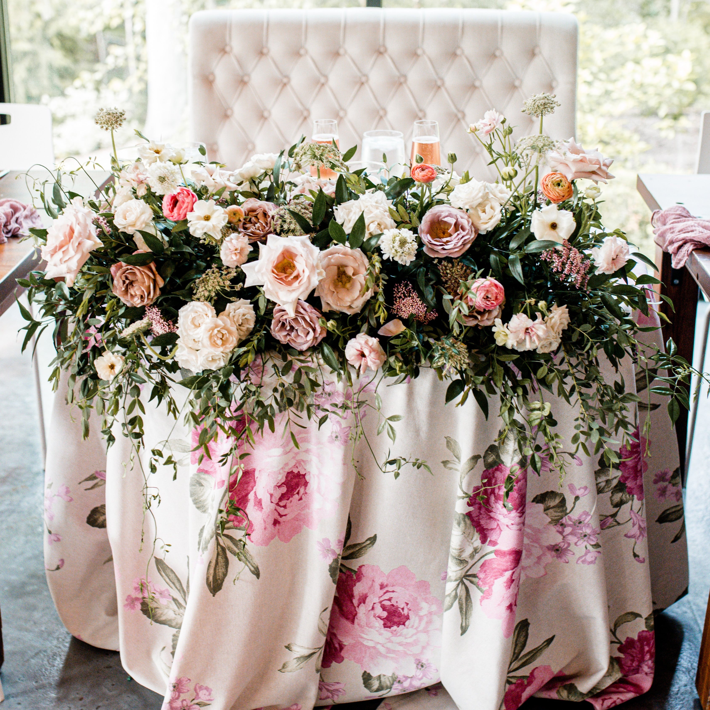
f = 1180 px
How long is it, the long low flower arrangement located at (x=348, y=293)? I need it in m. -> 1.107
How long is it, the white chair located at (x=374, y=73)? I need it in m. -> 1.213
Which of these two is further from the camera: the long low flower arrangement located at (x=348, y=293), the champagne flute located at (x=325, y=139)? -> champagne flute
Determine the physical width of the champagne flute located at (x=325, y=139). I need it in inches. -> 2.5
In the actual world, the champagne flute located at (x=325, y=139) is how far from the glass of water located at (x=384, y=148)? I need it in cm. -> 15.8
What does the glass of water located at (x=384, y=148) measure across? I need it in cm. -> 9.5
